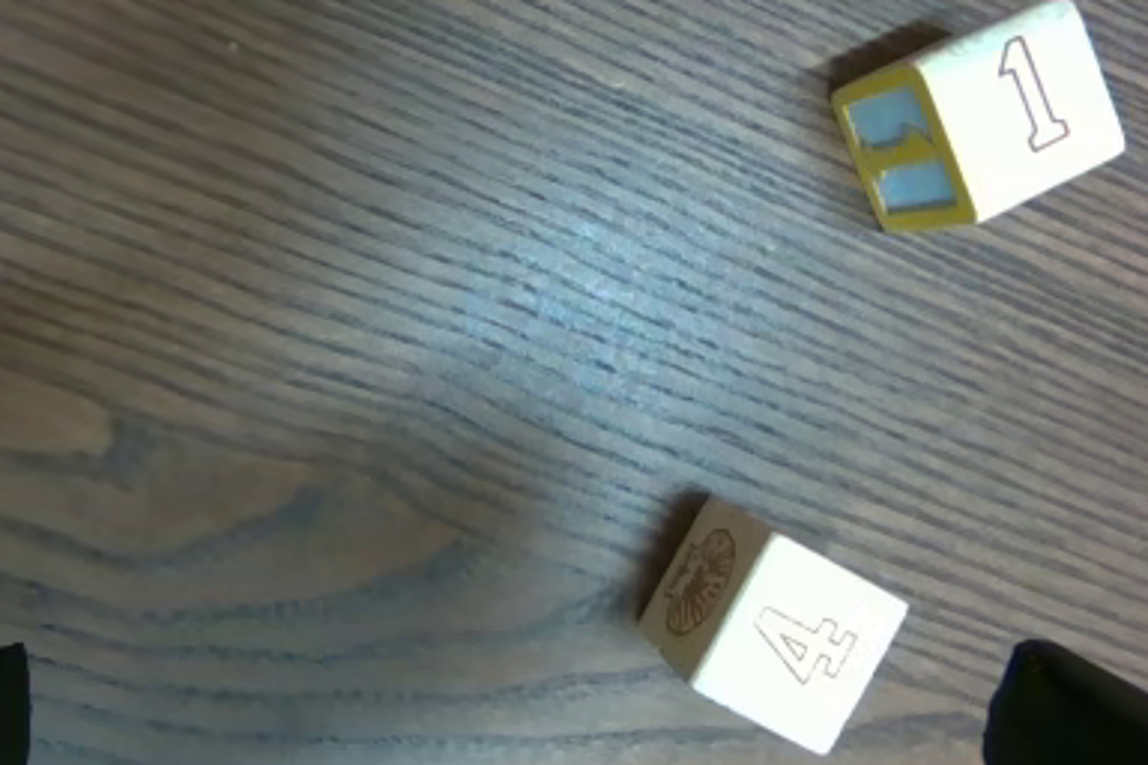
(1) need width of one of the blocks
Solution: Probably around 40 millimeters.
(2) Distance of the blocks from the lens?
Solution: Close to 163 millimeters.
